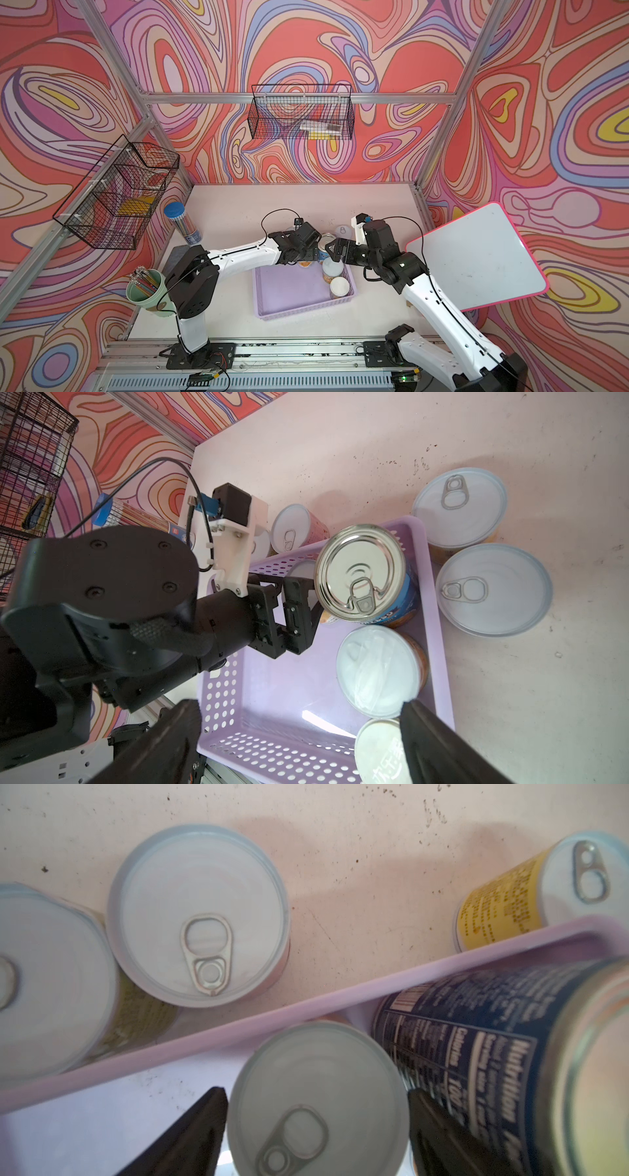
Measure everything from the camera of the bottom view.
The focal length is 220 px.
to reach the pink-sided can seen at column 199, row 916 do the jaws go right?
No.

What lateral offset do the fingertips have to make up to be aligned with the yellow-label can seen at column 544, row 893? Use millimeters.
Right: 123 millimeters.

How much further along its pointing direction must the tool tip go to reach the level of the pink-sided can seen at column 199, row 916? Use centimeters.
Roughly 3.4 centimeters.

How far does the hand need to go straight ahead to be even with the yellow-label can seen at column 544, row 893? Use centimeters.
Roughly 6.1 centimeters.

